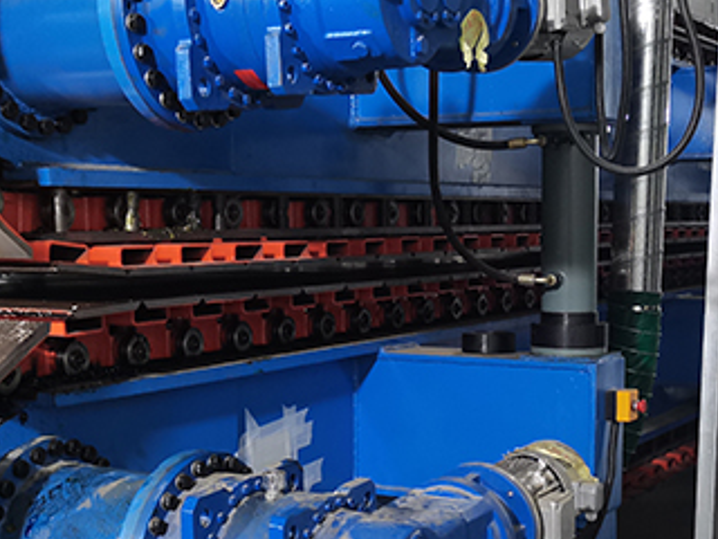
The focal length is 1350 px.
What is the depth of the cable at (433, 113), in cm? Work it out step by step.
Edges: (379, 73), (538, 145)
Real size ≈ 43.2 cm
Size in the image = √((538 − 379)² + (145 − 73)²) = 175 px
Depth = focal length × real size ÷ size in the image = 1350 × 43.2 ÷ 175 = 333.3 cm
